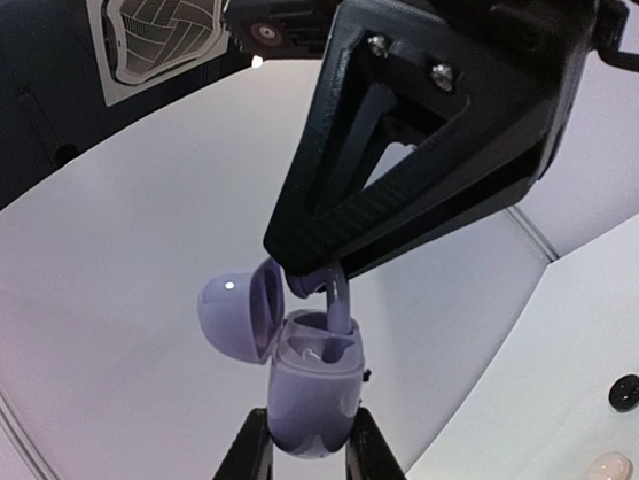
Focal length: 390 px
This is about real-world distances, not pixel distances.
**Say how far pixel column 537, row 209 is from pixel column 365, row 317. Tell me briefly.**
Somewhere around 578 mm.

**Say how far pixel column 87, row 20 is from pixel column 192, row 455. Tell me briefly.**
Somewhere around 2048 mm.

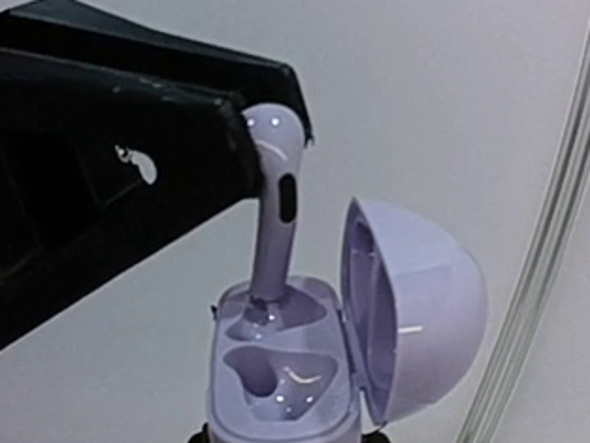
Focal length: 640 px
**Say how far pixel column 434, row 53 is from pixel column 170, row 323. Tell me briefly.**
Somewhere around 371 mm.

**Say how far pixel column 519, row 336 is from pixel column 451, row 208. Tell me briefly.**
Somewhere around 208 mm.

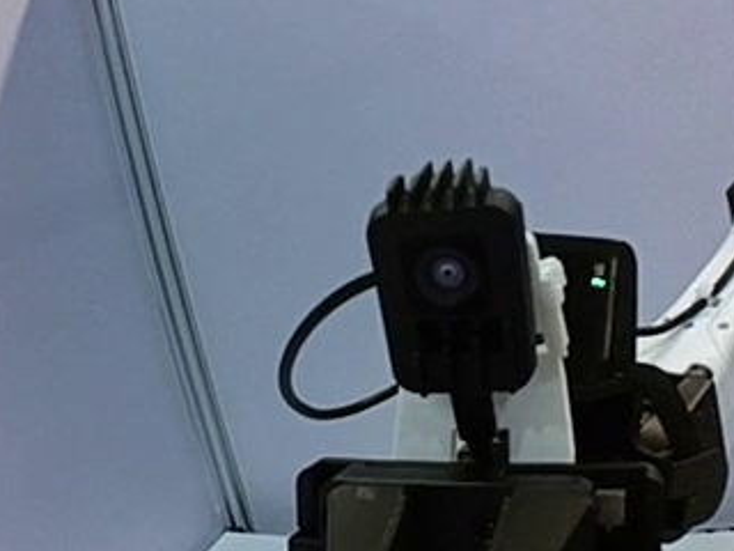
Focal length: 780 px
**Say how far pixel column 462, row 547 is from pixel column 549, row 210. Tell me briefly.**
Somewhere around 689 mm.

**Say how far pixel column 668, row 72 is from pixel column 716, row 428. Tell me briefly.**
Somewhere around 541 mm.

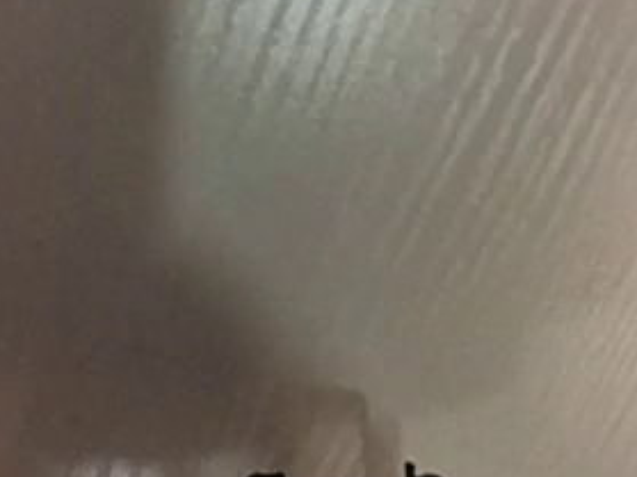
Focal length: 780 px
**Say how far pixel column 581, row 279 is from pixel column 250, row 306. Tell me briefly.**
Somewhere around 52 mm.

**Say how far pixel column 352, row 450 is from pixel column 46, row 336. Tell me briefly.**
Somewhere around 51 mm.

